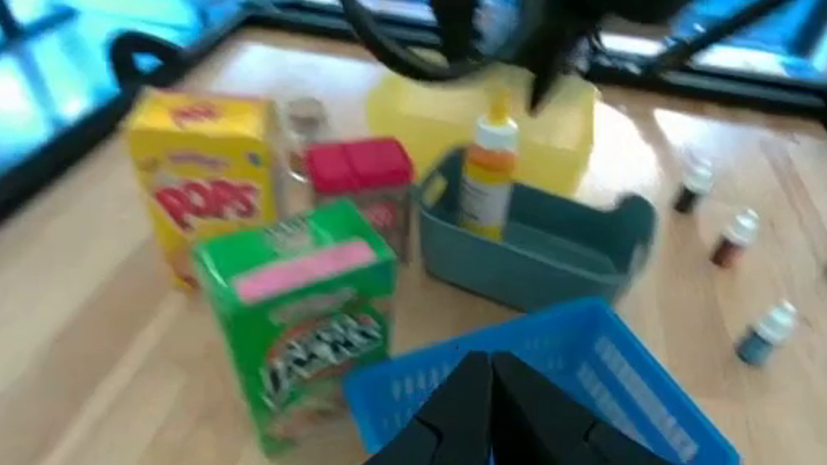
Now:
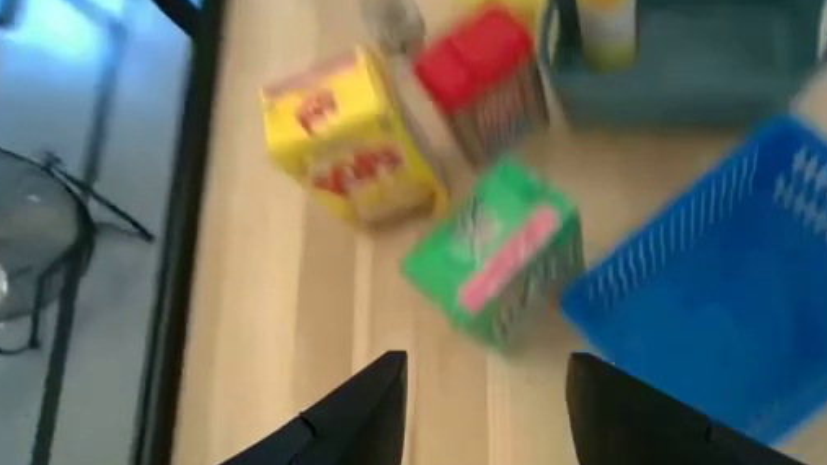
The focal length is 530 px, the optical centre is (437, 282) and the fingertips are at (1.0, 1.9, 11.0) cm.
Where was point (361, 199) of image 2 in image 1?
[194, 235]
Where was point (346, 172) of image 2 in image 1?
[193, 197]
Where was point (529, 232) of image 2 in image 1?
[338, 255]
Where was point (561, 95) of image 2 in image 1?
[424, 230]
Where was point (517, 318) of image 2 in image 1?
[295, 384]
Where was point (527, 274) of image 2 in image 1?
[322, 320]
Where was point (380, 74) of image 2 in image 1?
[272, 119]
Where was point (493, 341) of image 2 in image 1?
[259, 412]
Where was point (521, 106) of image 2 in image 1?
[384, 225]
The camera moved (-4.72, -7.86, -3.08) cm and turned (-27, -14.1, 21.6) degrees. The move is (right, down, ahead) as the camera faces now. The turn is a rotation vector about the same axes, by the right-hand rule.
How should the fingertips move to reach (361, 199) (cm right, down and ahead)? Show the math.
In image 1: (194, 235)
Lens distortion: small
Without the rotation = (194, 235) rotated by (27, 14.1, -21.6) degrees = (270, 53)
Parallax in y = 53 - 199 = -146 px
Pixels from centre = 53 - 282 = -229 px
Depth = (focal length · move down - pixels from centre · move ahead) / parallax = (530 · (-7.86) - (-229) · (-3.08)) / (-146) = (-4165.8 - 705.32) / (-146) = -4871.12 / (-146) = 33.4 cm
Right of the camera = (x - centre x) · depth / focal length = (361 - 437) · 33.4 / 530 = -4.8 cm
Down from the camera = (y - centre y) · depth / focal length = (199 - 282) · 33.4 / 530 = -5.2 cm
Offset = (right, down, depth) - fingertips = (-4.8, -5.2, 33.4) - (1.0, 1.9, 11.0) = (-5.8, -7.1, 22.4) cm
Between the fingers? no
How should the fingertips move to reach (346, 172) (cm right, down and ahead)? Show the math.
In image 1: (193, 197)
Lens distortion: small
Without the rotation = (193, 197) rotated by (27, 14.1, -21.6) degrees = (248, 13)
Parallax in y = 13 - 172 = -159 px
Pixels from centre = 13 - 282 = -269 px
Depth = (focal length · move down - pixels from centre · move ahead) / parallax = (530 · (-7.86) - (-269) · (-3.08)) / (-159) = (-4165.8 - 828.52) / (-159) = -4994.32 / (-159) = 31.4 cm
Right of the camera = (x - centre x) · depth / focal length = (346 - 437) · 31.4 / 530 = -5.4 cm
Down from the camera = (y - centre y) · depth / focal length = (172 - 282) · 31.4 / 530 = -6.5 cm
Offset = (right, down, depth) - fingertips = (-5.4, -6.5, 31.4) - (1.0, 1.9, 11.0) = (-6.4, -8.4, 20.4) cm
Between the fingers? no
